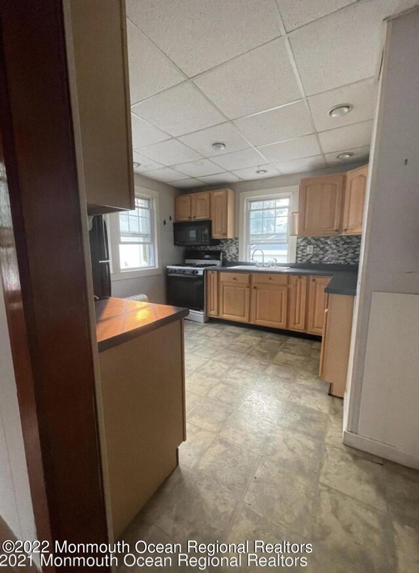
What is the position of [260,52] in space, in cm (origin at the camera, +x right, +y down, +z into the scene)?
(29, -134, 135)

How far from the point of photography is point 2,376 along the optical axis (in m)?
0.76

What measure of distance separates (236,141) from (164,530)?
300 centimetres

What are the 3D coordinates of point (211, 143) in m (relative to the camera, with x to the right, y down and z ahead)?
(0.02, -1.52, 2.51)

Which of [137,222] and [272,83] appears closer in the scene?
[272,83]

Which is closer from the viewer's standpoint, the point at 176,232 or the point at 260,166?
the point at 260,166

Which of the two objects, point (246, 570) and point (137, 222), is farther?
point (137, 222)

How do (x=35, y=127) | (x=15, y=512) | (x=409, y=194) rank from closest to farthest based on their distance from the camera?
(x=35, y=127) → (x=15, y=512) → (x=409, y=194)

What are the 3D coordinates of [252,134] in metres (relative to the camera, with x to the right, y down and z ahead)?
(0.42, -1.49, 2.31)

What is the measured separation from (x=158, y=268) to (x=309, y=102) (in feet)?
9.89

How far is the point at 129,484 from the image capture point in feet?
3.40

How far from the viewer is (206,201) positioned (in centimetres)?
401

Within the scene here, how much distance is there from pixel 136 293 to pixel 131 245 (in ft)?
2.49

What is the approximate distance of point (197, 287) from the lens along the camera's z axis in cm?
388

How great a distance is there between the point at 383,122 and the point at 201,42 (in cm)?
106

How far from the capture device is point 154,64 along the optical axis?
4.73 ft

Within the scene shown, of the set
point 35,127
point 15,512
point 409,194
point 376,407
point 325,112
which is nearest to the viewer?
point 35,127

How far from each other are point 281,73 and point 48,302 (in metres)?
1.88

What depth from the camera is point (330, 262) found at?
3.42 m

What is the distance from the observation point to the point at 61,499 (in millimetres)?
665

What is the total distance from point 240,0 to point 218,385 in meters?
2.48

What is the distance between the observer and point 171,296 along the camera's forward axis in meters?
4.19

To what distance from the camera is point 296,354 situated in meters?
2.80
